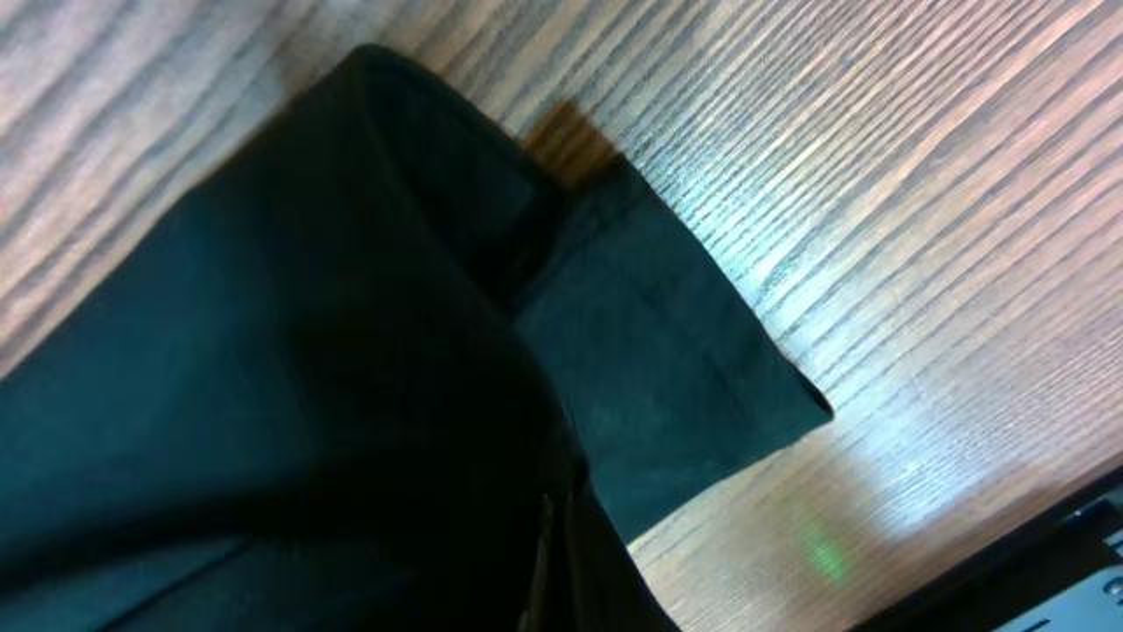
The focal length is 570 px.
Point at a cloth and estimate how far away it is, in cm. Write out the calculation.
Pixel: (299, 459)
Edge pixels: (50, 338), (765, 338)
Apparent size = 765 - 50 = 715 px
Physical size: about 17.9 cm
Distance from the camera = focal length * physical size / apparent size = 570 * 17.9 / 715 = 14.3 cm
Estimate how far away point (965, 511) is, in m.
0.234
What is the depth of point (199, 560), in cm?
16.3
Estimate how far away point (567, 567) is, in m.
0.069
